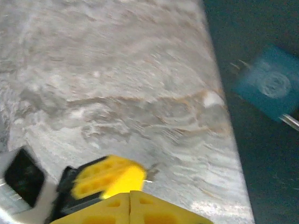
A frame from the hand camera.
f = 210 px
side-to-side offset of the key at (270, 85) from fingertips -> 2.3in to the right
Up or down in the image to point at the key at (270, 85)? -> Up
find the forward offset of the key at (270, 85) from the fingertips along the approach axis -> Approximately 0.7in
